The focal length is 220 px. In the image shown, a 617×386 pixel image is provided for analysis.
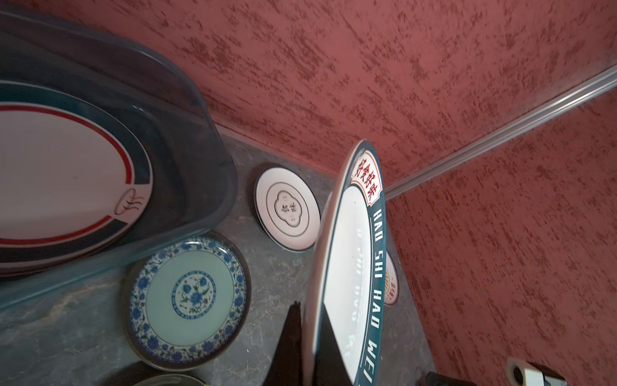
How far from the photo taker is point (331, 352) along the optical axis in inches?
2.64

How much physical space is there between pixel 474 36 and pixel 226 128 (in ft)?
1.61

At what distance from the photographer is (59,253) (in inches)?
7.86

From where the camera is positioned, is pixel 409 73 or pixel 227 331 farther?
pixel 409 73

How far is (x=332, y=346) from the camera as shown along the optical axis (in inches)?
2.73

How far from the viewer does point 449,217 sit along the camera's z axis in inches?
29.54

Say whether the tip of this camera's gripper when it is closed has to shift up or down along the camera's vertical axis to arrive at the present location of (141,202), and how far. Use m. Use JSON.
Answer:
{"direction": "up", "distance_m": 0.039}

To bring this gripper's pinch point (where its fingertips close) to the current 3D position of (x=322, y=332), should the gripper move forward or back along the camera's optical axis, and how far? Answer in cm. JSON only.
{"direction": "back", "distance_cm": 2.1}

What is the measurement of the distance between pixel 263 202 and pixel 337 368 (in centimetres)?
37.4

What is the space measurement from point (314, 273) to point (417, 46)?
0.45m

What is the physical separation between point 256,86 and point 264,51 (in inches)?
2.48

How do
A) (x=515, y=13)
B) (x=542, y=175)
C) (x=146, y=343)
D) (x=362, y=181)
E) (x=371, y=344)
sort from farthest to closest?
(x=542, y=175) > (x=515, y=13) > (x=146, y=343) > (x=371, y=344) > (x=362, y=181)

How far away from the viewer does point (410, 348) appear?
585 millimetres

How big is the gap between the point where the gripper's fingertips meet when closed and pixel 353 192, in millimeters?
88

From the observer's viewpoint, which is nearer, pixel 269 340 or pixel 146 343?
pixel 146 343

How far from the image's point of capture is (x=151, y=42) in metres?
0.31

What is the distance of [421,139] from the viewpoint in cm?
64.1

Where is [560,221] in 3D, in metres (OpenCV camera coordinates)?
(0.670, 0.073, 0.571)

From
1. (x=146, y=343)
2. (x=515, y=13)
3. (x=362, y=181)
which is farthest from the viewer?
(x=515, y=13)

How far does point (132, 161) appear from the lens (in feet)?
0.90

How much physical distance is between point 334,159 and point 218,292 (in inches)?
18.02

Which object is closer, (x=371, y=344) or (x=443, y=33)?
(x=371, y=344)

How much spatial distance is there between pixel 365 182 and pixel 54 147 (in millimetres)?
330

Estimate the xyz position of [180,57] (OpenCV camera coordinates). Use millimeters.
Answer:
(-194, -194, 335)

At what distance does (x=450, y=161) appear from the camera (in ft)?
2.49

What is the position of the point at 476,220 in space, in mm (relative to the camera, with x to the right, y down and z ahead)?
(545, 86, 695)

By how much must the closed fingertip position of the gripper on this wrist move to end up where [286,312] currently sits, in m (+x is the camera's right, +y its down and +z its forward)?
(-0.033, 0.140, 0.272)
